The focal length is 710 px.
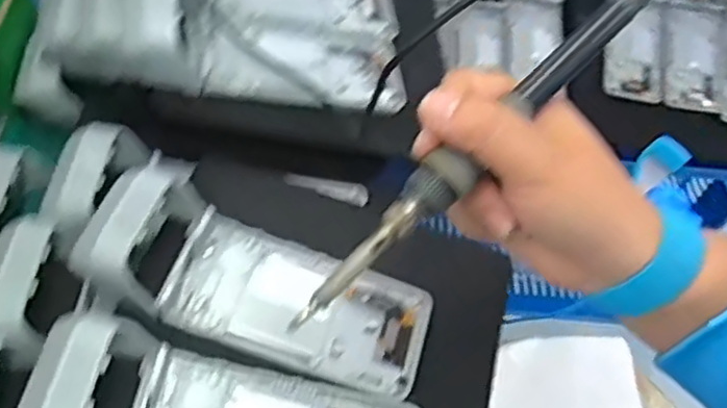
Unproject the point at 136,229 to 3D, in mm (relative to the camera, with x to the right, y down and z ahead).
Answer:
(-138, 16, 428)

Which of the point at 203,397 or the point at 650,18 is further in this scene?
the point at 650,18

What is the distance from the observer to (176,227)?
1.646ft

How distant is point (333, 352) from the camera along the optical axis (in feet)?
1.48

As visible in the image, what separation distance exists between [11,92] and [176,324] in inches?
10.65

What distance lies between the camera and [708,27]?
107.7cm

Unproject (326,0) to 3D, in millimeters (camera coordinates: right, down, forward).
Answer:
(-33, -180, 625)

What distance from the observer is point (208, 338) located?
442mm

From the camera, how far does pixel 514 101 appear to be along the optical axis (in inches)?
10.99

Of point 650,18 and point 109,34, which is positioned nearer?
point 109,34

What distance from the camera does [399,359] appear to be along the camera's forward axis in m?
0.46

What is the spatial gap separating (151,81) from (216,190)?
0.09m

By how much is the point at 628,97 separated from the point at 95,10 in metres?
0.77

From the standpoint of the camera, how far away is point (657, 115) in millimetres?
1038

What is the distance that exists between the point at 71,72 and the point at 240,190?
17.3 cm

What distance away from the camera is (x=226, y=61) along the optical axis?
1.782 ft

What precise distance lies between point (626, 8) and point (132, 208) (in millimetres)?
303

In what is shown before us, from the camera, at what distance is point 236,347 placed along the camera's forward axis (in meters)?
0.44

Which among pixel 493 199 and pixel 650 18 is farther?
pixel 650 18

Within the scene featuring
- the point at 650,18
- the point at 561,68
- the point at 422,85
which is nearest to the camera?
the point at 561,68

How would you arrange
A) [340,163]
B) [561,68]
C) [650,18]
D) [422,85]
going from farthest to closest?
[650,18] > [422,85] > [340,163] > [561,68]

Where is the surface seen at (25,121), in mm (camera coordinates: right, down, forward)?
(-281, -69, 578)

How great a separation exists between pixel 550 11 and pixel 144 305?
845 mm
